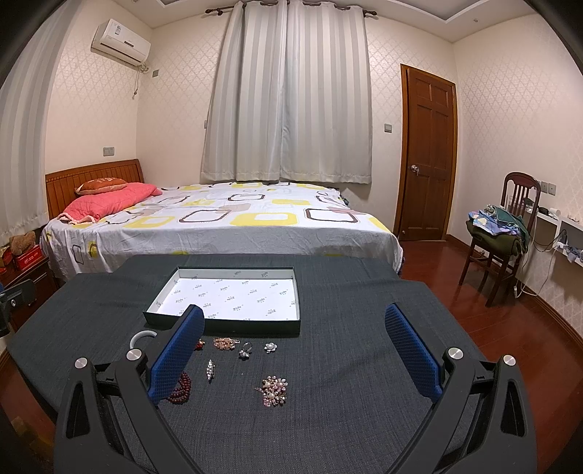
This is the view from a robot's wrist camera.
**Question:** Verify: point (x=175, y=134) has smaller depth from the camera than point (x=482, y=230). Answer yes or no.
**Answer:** no

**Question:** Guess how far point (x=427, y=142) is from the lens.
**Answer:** 2.0 metres

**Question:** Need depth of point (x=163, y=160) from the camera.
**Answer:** 2.0 metres

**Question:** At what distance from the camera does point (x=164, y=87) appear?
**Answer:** 1.7 metres

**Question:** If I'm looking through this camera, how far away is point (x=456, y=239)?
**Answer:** 2.3 metres

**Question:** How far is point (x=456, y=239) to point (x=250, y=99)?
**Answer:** 2.8 metres

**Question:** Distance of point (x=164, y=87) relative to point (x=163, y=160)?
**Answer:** 0.9 metres

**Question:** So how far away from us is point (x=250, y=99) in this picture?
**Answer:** 1.7 metres

